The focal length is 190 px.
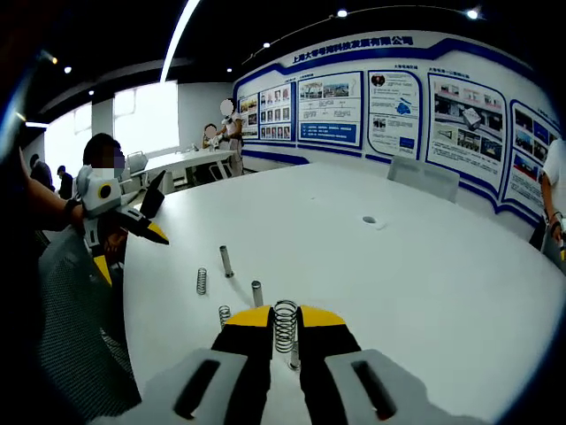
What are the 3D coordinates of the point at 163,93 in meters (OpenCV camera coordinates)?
(-2.878, -2.933, 2.895)

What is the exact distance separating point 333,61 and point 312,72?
419 mm

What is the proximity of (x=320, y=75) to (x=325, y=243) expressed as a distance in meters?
2.772

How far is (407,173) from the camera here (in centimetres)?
85.9

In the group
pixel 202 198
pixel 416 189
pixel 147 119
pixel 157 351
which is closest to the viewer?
pixel 157 351

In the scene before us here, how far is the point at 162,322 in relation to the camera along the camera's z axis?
0.646 ft

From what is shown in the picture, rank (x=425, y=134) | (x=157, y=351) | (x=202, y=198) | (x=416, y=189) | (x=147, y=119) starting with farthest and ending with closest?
(x=147, y=119) → (x=425, y=134) → (x=416, y=189) → (x=202, y=198) → (x=157, y=351)

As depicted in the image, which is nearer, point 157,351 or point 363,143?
point 157,351

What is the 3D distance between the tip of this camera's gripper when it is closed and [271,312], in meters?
0.024

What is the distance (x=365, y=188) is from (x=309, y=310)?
775 mm

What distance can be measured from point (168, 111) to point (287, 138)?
299.7 cm

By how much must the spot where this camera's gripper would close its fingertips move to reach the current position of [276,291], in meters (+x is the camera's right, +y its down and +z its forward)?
(-0.019, 0.051, 0.149)

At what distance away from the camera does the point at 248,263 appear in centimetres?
33.6

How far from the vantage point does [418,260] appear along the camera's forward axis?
1.056ft

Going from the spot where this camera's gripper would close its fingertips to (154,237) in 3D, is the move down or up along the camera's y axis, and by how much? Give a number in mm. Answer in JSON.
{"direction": "up", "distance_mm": 30}

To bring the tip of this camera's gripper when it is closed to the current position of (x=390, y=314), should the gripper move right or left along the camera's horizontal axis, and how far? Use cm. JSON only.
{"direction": "right", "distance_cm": 15.0}

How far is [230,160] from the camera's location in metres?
2.495

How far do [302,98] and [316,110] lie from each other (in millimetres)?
369

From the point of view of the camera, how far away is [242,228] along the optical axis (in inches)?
17.74

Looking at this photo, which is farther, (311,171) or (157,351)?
(311,171)

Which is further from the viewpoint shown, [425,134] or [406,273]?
[425,134]

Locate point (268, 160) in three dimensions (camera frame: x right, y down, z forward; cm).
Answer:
(-37.2, -121.1, 374.3)

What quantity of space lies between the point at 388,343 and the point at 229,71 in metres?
5.063

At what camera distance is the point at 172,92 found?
9.975ft

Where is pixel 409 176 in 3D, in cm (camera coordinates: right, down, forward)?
(68.0, -23.4, 85.4)

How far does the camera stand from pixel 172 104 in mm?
3180

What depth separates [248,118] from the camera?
3.825 meters
